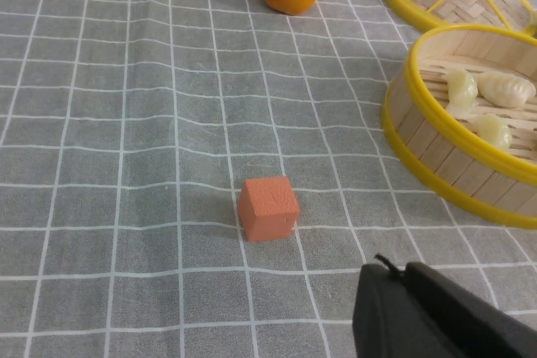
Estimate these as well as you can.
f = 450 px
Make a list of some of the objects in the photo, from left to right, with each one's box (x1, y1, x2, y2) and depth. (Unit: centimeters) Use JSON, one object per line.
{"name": "orange cube", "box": [237, 176, 300, 241], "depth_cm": 32.7}
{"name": "round wooden basket", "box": [382, 24, 537, 228], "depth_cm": 38.5}

